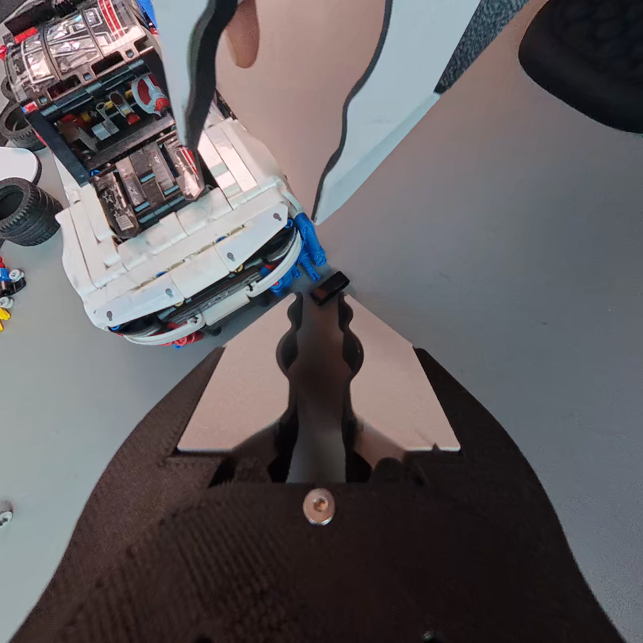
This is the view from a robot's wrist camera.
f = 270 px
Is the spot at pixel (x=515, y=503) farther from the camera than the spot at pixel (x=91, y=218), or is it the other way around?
spot at pixel (x=91, y=218)
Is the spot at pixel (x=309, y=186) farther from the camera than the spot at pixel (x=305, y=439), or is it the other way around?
spot at pixel (x=309, y=186)
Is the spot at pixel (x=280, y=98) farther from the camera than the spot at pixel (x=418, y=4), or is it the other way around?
spot at pixel (x=280, y=98)
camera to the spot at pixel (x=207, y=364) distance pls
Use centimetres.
8.7
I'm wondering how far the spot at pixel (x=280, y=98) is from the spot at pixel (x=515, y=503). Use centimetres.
26.9
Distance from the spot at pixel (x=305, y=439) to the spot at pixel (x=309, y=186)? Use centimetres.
15.8
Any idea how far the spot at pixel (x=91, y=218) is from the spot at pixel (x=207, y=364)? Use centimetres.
11.2
